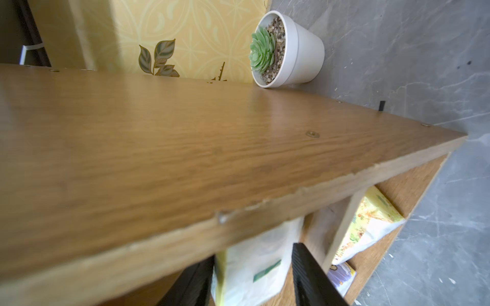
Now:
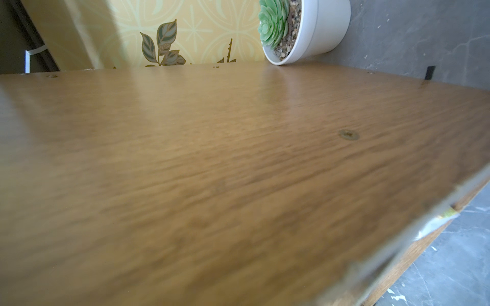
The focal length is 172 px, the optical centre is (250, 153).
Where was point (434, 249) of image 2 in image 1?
[391, 256]
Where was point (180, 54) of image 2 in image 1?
[174, 69]
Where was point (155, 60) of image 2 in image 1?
[150, 71]
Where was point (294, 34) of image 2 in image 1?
[279, 64]
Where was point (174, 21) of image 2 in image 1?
[173, 40]
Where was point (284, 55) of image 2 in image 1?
[270, 80]
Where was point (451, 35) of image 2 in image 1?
[395, 79]
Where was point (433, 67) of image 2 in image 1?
[384, 102]
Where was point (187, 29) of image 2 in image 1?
[184, 49]
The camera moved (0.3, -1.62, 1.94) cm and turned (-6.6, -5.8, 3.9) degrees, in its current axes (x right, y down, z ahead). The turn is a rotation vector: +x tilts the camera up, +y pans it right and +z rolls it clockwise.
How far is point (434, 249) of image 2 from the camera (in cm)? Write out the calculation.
Match in image 1: (391, 256)
Lens distortion: small, but non-square pixels can throw off triangulation
Depth by eye ~ 19.5 cm
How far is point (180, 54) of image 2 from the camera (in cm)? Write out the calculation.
Match in image 1: (174, 69)
Lens distortion: small, but non-square pixels can throw off triangulation
Depth by eye ~ 33.5 cm
